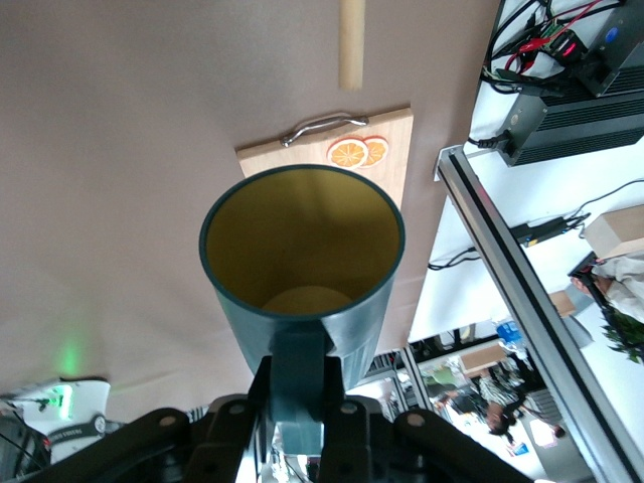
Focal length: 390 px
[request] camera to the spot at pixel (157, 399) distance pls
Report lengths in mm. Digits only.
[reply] 1384
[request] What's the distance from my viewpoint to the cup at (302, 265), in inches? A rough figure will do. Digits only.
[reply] 9
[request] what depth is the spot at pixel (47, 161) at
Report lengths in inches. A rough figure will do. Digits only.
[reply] 17
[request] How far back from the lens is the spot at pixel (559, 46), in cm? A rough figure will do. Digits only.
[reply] 49
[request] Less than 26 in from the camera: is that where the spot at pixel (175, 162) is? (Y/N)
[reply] Y
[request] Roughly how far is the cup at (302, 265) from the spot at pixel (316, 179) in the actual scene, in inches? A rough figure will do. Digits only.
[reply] 2
